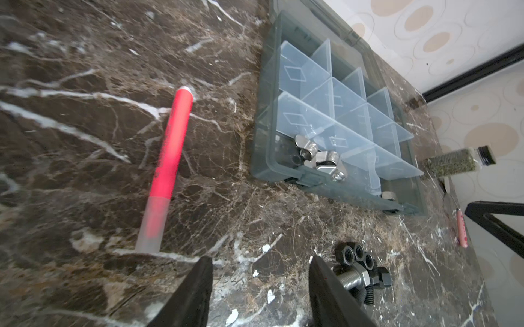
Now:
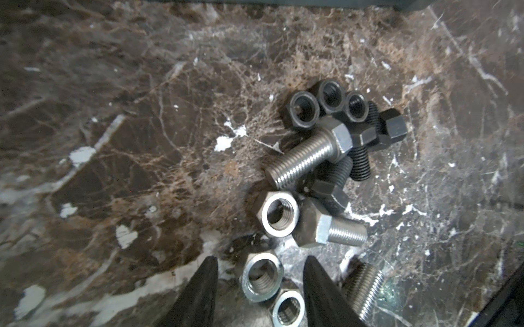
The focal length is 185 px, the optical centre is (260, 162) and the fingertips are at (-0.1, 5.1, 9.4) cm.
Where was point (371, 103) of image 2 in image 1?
[374, 260]
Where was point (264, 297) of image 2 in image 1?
out of view
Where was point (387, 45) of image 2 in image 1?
[380, 229]
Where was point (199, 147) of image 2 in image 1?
[303, 258]
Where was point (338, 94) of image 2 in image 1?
[361, 252]
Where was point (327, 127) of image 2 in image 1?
[358, 268]
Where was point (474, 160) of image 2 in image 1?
[425, 315]
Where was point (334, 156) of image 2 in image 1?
[360, 286]
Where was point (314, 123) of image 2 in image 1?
[351, 263]
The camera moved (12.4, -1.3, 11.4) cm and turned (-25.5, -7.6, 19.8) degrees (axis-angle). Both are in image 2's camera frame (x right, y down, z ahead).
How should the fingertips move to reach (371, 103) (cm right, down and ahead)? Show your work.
Match in image 1: (374, 260)
Lens distortion: small
Corrected for the turn = (374, 260) rotated by (25.5, 7.6, -19.8) degrees = (413, 128)
Shift in x = 413 - 371 = 42 px
Pixels from centre = 413 - 260 = 153 px
Depth = (focal length · move right - pixels from centre · move ahead) / shift = (185 · 12.4 - 153 · 11.4) / 42 = (2294 - 1744.2) / 42 = 549.8 / 42 = 13.1 cm
Right of the camera ≈ 7.9 cm
Down from the camera ≈ -3.9 cm
From the fingertips = (right, down, depth) - fingertips = (7.9, -3.9, 13.1) - (-0.1, 5.1, 9.4) = (8.0, -9.0, 3.7) cm
Would closing now pinch that exact spot? no
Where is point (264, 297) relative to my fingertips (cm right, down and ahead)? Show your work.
Match in image 1: out of view, so can't triangulate
Depth by eye ≈ 9.6 cm
Right of the camera ≈ 0.2 cm
Down from the camera ≈ 6.6 cm
From the fingertips = (right, down, depth) - fingertips = (0.2, 6.6, 9.6) - (-0.1, 5.1, 9.4) = (0.3, 1.5, 0.2) cm
Would closing now pinch that exact spot? maybe
